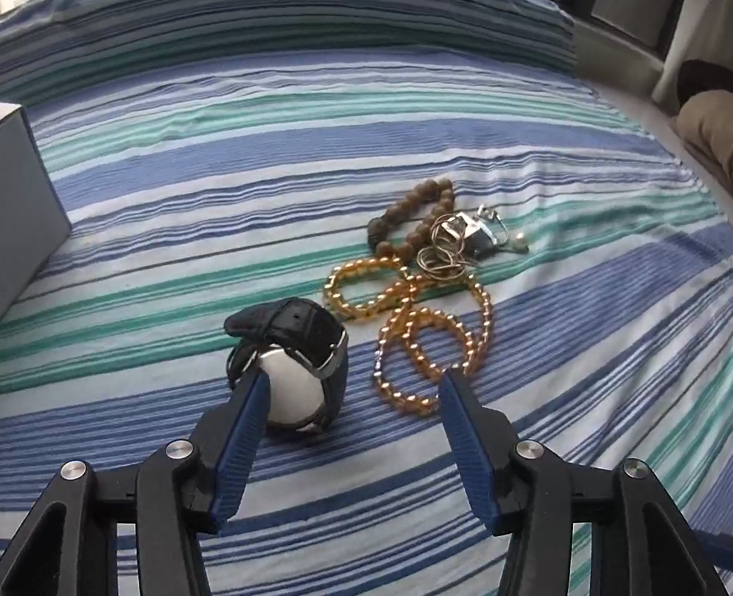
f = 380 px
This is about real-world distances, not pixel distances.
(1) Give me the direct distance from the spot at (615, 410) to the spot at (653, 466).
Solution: around 0.048m
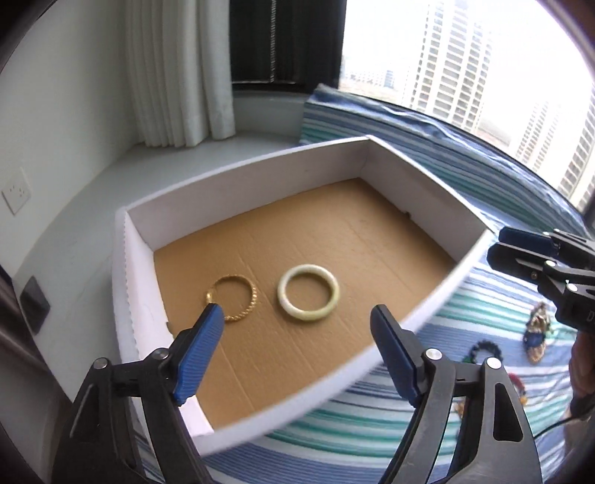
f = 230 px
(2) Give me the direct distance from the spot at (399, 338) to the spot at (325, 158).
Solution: around 0.369m
